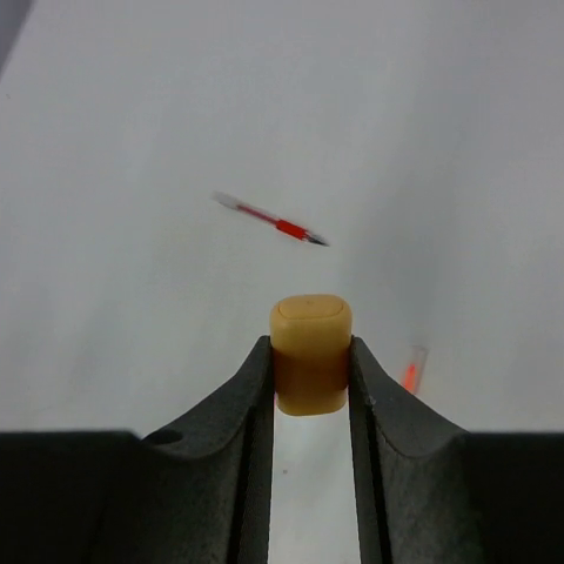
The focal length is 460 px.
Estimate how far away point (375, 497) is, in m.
0.08
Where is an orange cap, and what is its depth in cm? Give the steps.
Position in the image: (311, 323)
Edge pixels: (311, 294), (311, 415)
Size in the image = 415 - 294 = 121 px
Physical size ~ 3.7 cm
Depth = focal length * physical size / size in the image = 460 * 3.7 / 121 = 14.1 cm
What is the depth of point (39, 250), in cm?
51.7
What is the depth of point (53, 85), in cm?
57.3
